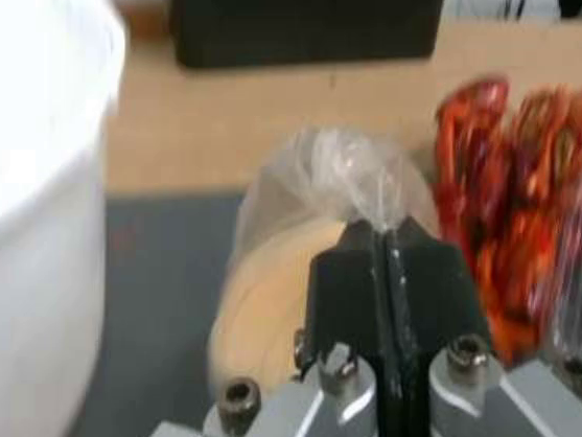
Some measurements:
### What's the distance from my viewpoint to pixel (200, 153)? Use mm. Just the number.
315

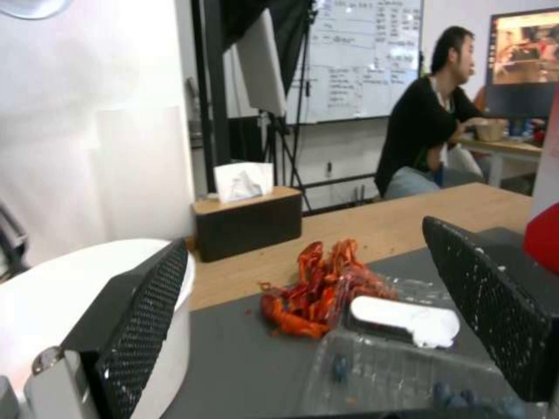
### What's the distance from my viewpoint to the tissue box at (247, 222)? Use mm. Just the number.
563

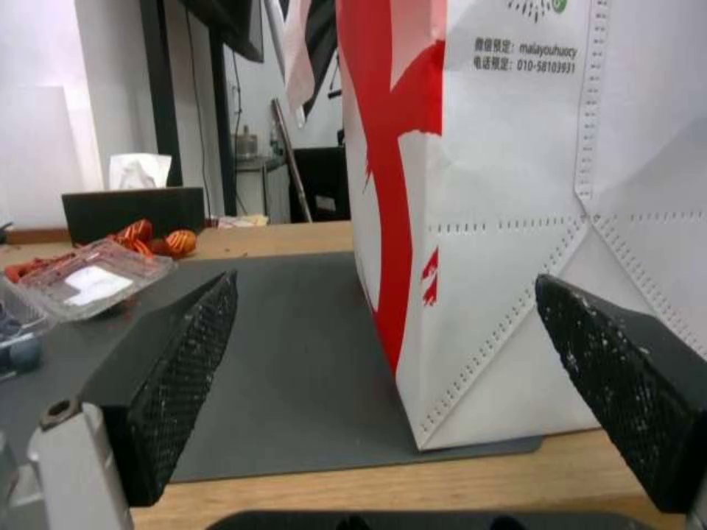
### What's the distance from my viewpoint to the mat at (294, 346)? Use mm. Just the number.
317

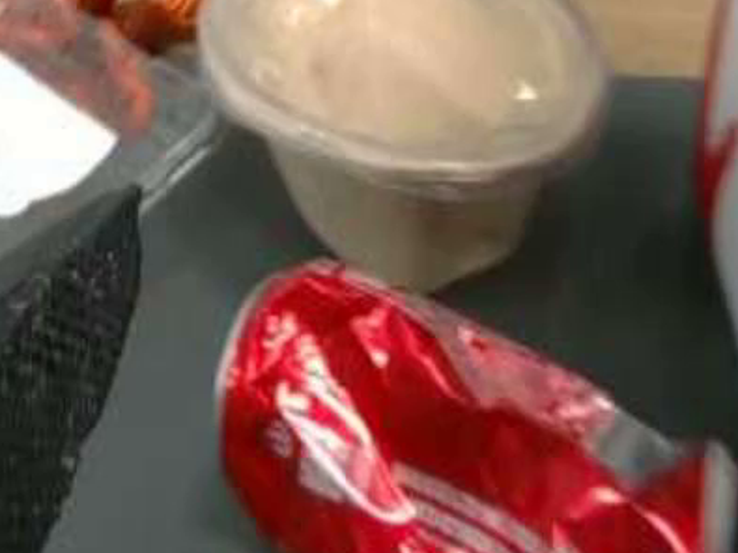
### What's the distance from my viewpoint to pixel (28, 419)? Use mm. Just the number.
96

